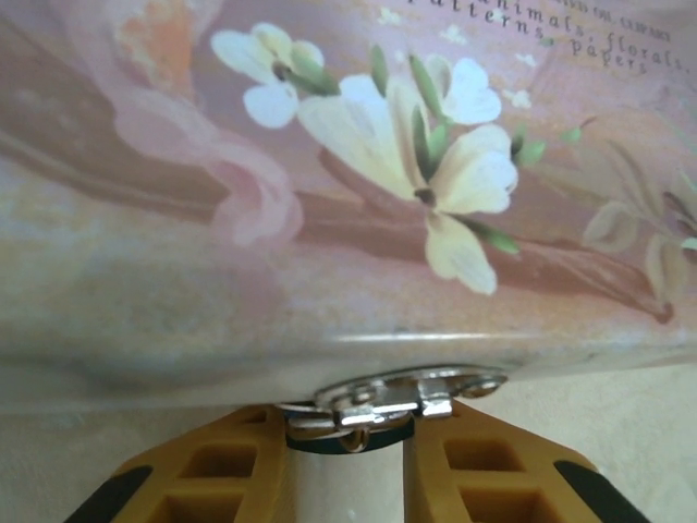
- the pink tin at pixel [328, 218] range from camera (centimetres): 4.1
- lens-to-metal hasp at pixel [405, 396] distance (centimetres): 5.8
- spatial distance the metal hasp at pixel [405, 396] to the surface at [356, 22] (centimetres): 4.8
